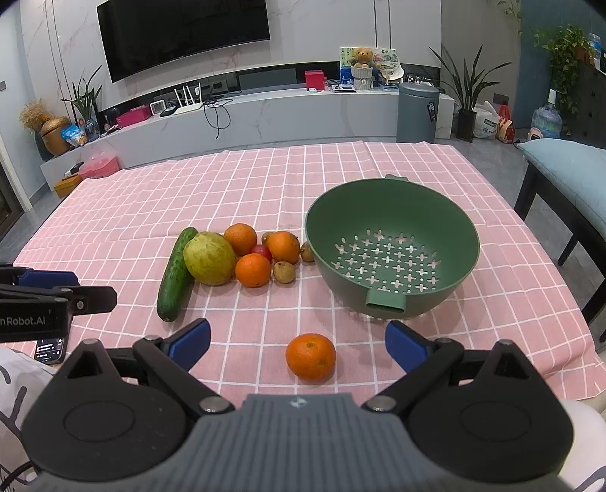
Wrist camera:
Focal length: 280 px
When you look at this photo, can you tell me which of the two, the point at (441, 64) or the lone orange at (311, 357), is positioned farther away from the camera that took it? It's the point at (441, 64).
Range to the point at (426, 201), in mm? 345 mm.
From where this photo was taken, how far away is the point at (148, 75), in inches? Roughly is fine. Depth: 63 in.
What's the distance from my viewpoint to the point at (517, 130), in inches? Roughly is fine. Approximately 68 in.
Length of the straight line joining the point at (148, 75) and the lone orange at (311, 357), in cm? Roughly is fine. Best guess: 229 cm.
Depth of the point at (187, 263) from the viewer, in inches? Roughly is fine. Estimated at 13 in.
